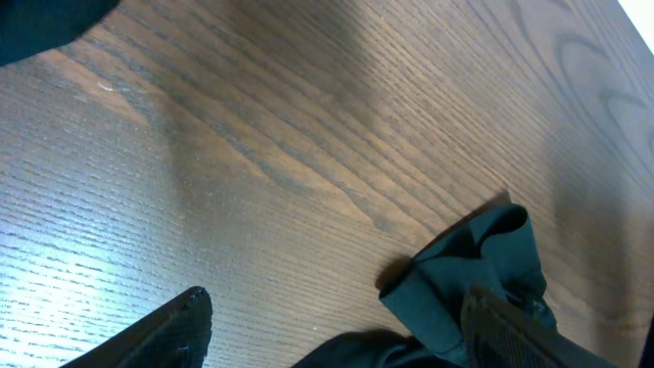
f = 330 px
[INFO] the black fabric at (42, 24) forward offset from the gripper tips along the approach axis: 8.9 cm
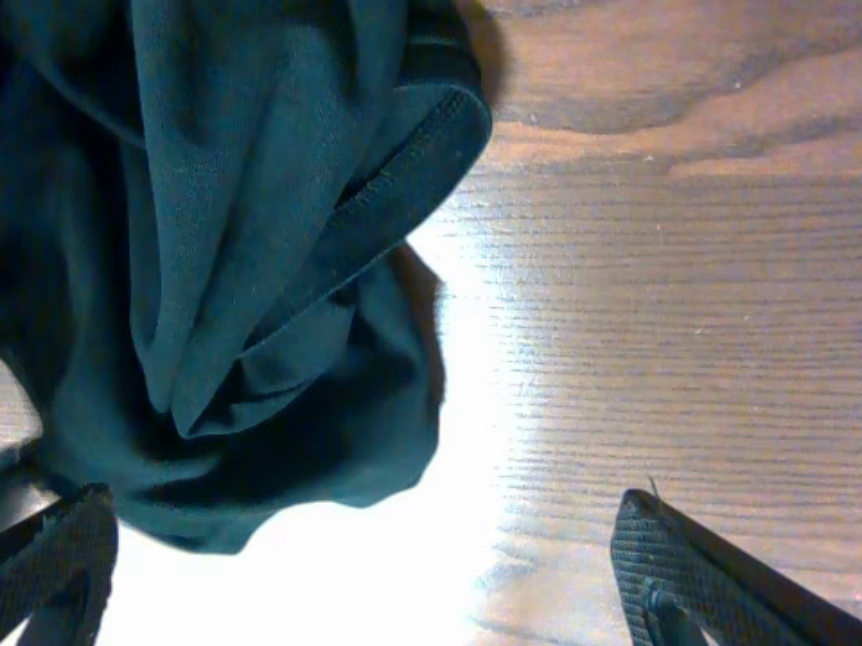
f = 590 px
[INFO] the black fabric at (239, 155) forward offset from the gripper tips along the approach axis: 8.5 cm
